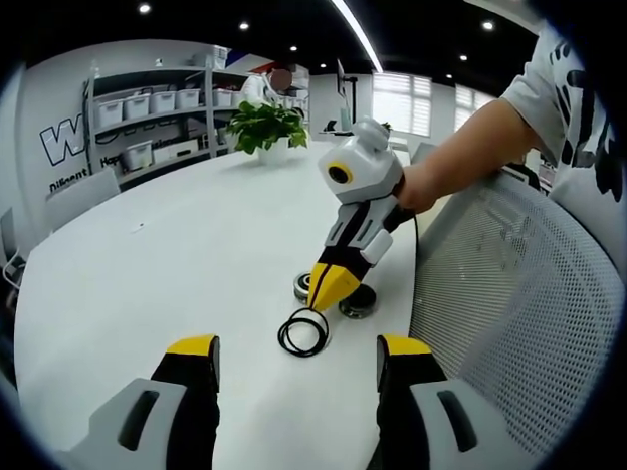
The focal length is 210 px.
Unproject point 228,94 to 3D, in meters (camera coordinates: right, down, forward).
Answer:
(-1.090, -1.845, 2.194)

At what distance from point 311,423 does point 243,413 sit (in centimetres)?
5.8

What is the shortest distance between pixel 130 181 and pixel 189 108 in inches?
41.14

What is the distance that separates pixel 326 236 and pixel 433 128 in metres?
5.42

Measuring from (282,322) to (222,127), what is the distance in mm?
3094

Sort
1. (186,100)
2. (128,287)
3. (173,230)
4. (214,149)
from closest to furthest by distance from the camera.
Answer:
(128,287) → (173,230) → (186,100) → (214,149)

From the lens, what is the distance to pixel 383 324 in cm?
21.3

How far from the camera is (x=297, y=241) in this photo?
360 millimetres

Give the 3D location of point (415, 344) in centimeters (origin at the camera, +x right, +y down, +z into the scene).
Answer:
(5.2, 5.5, 8.9)

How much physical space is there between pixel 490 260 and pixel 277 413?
270 millimetres

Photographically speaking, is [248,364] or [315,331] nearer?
[248,364]

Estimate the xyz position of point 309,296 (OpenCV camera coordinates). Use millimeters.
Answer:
(-3, 61, 206)

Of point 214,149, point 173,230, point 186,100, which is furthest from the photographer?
point 214,149

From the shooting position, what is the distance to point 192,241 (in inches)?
14.16

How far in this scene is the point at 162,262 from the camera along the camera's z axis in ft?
0.99

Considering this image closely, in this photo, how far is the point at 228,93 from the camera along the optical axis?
2.18m

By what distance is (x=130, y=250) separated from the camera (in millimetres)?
329

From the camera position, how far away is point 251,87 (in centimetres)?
129.8

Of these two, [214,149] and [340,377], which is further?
[214,149]

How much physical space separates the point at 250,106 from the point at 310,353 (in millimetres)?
941

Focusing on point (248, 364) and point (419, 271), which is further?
point (419, 271)

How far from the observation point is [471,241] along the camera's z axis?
23.6cm

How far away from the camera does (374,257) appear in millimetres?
189
